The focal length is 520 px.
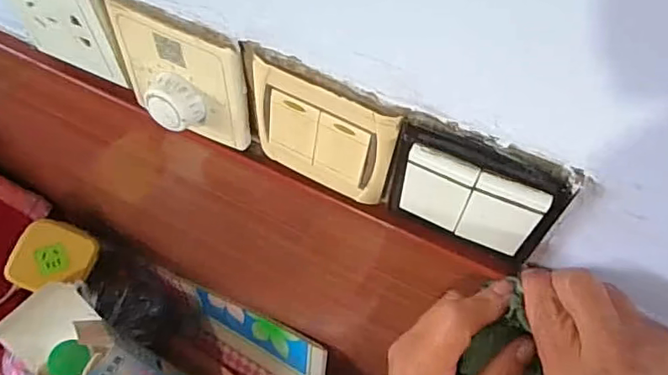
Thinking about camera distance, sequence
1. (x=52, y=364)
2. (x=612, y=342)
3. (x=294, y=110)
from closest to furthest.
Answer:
1. (x=612, y=342)
2. (x=294, y=110)
3. (x=52, y=364)

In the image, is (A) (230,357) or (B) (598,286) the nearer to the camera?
(B) (598,286)

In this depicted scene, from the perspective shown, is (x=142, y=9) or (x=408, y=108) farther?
(x=142, y=9)

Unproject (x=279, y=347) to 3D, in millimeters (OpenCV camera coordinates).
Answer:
(-69, 205, 663)

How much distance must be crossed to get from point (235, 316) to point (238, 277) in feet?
0.27

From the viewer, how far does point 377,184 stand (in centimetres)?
29.8

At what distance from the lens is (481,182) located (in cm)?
25.0

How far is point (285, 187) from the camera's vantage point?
0.35 m

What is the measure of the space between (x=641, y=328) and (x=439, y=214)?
0.11m

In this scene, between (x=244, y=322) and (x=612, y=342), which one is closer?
(x=612, y=342)

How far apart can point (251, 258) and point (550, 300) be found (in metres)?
0.35

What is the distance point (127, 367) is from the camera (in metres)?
0.59

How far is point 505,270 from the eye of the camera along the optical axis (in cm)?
30.2

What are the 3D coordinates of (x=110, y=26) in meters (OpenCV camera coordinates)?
(-0.131, -0.095, 0.305)

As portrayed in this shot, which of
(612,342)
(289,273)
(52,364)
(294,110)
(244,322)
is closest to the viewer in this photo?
(612,342)

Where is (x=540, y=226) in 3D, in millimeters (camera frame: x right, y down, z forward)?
(102, 19, 258)

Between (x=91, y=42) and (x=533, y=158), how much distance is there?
272mm

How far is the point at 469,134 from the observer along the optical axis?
0.800ft

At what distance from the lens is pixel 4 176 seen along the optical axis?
70.7cm

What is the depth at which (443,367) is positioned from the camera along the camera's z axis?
282 millimetres

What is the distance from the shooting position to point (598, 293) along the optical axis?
245mm

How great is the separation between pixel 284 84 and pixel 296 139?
37 millimetres

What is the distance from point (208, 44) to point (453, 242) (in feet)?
0.58
